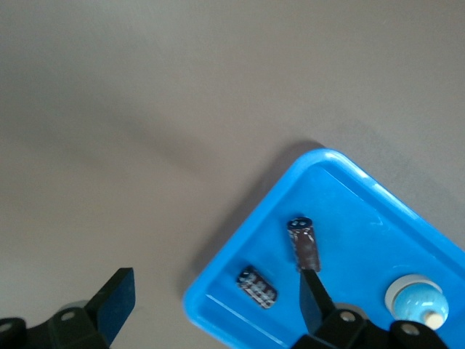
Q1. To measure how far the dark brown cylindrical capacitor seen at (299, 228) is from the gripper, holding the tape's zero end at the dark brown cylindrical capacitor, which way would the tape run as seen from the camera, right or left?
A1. Left

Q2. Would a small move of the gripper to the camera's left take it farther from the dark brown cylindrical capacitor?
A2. Yes

